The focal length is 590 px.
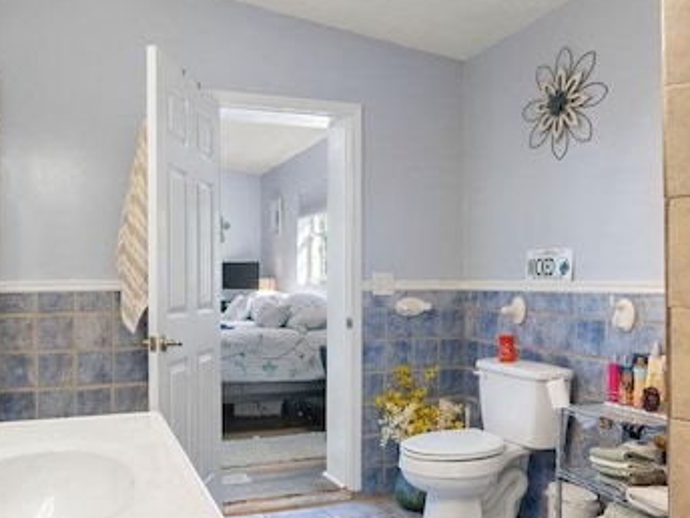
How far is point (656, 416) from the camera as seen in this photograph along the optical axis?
6.98 feet

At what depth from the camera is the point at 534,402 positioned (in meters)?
2.60

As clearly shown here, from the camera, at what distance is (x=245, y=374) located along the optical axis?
14.7ft

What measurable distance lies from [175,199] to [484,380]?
5.43 ft

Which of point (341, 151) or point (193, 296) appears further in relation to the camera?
point (341, 151)

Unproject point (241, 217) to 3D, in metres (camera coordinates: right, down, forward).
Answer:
(-1.36, -0.52, 7.66)

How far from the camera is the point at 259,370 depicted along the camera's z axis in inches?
178

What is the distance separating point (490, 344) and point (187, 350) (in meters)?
1.60

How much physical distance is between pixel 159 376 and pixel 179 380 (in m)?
0.20

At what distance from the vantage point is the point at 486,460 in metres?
2.48

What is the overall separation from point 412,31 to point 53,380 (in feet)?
7.94

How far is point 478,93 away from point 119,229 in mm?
2024

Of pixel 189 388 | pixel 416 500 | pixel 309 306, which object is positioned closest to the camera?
pixel 189 388

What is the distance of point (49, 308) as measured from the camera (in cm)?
249

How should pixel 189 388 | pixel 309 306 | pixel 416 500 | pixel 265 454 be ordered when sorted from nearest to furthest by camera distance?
pixel 189 388, pixel 416 500, pixel 265 454, pixel 309 306

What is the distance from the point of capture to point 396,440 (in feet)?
10.4

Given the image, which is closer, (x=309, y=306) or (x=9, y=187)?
(x=9, y=187)

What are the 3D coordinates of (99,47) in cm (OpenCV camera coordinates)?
(-112, -96, 267)

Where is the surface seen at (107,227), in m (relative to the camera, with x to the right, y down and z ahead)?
(-1.09, -0.14, 2.63)

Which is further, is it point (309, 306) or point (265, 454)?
point (309, 306)

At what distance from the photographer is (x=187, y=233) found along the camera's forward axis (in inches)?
97.8

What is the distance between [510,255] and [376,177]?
31.4 inches

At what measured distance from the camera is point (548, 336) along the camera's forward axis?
110 inches
